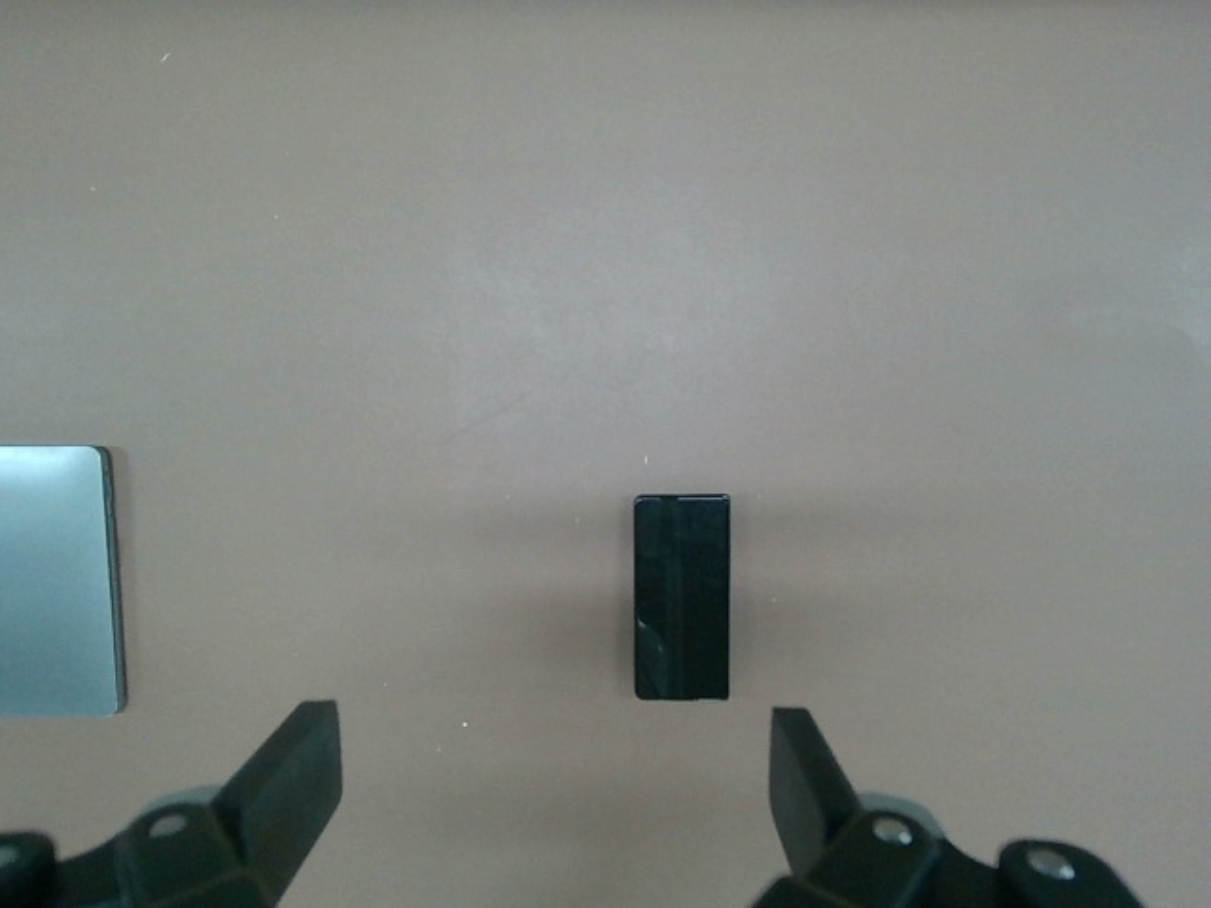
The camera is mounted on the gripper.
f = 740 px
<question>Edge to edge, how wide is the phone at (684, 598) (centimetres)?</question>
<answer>7.0 centimetres.</answer>
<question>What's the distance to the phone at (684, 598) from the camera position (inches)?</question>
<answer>21.5 inches.</answer>
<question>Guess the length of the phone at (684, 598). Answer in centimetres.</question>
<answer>15.6 centimetres.</answer>
